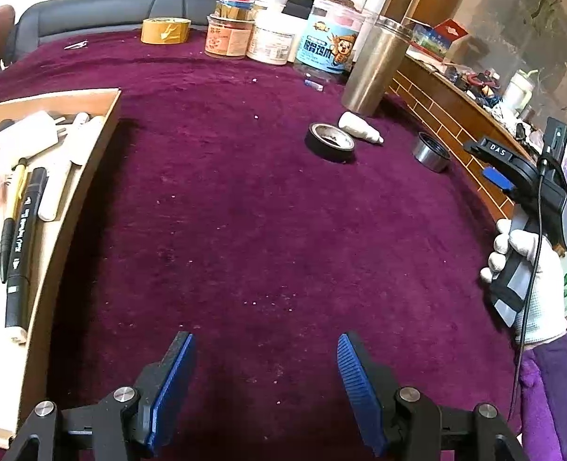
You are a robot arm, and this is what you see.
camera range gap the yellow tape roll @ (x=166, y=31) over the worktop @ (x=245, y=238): 25.7 cm
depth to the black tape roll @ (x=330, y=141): 32.5 cm
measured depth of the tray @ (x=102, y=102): 23.1 cm
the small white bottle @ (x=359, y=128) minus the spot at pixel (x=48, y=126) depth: 17.5 cm
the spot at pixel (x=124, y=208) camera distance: 18.7 cm
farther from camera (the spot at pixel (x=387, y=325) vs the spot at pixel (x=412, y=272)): the spot at pixel (x=412, y=272)
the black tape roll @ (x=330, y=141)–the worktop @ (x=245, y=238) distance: 18.5 cm
